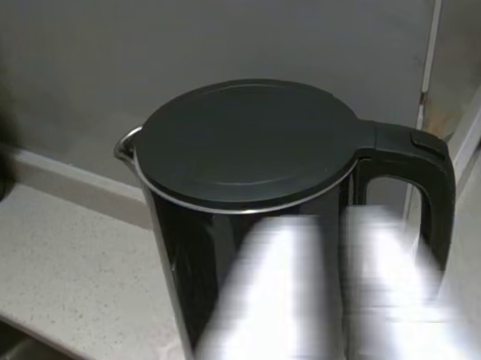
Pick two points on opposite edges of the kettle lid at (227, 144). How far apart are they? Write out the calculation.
True size ≈ 13.4 cm
Opposite edges: (134, 144), (371, 144)
Size in pixels = 371 − 134 = 237 px
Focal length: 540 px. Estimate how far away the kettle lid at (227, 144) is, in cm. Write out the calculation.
Depth = focal length × true size / size in pixels = 540 × 13.4 / 237 = 30.5 cm
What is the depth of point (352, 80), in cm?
37.0
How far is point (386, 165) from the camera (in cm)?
29.8
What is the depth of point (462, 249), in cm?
54.7
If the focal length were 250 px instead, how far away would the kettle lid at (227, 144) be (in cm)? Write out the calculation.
Depth = focal length × true size / size in pixels = 250 × 13.4 / 237 = 14.1 cm
